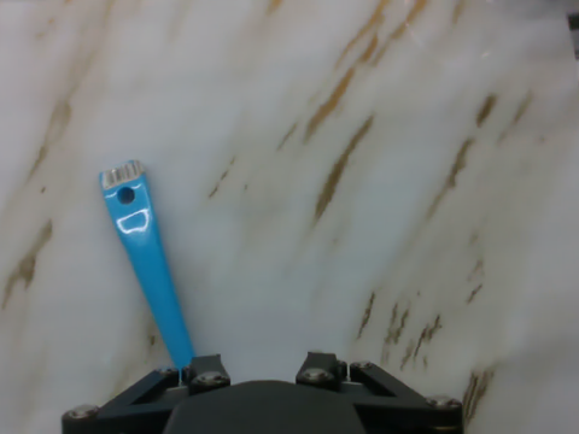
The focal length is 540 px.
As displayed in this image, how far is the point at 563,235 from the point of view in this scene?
32.3cm

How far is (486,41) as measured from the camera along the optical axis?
1.052ft

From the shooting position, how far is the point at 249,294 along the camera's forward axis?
0.31 metres

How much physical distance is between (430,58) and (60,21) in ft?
0.69

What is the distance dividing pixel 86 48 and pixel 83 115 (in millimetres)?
38

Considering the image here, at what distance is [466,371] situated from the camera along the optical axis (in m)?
0.32

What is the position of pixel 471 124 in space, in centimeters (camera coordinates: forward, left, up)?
(32.0, -10.5, 5.4)

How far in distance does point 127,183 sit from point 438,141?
17.9 centimetres

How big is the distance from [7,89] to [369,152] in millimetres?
208

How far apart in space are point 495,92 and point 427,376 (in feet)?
0.56

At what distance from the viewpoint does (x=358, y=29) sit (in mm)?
315

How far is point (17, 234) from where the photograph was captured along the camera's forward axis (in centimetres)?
30.3

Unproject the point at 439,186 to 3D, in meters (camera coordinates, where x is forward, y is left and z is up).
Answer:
(0.318, -0.087, 0.018)

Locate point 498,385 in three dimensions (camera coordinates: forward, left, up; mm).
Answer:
(320, -120, -97)

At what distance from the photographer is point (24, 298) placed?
11.95 inches

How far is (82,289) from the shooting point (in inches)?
12.03

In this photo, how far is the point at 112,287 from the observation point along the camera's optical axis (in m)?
0.31

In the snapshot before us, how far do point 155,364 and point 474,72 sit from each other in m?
0.25
